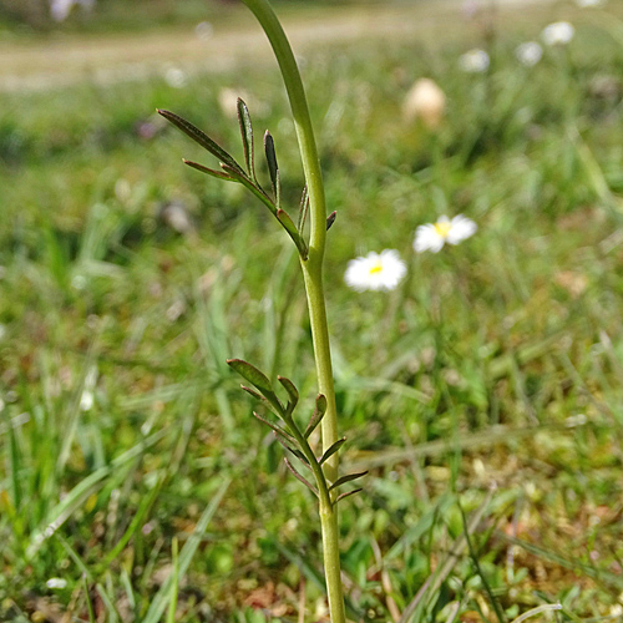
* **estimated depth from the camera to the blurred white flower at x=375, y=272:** 32.5 centimeters
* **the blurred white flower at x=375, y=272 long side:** 2.0 centimeters
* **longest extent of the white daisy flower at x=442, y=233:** 2.1 centimeters
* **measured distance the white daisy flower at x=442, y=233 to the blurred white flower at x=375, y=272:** 2.6 centimeters
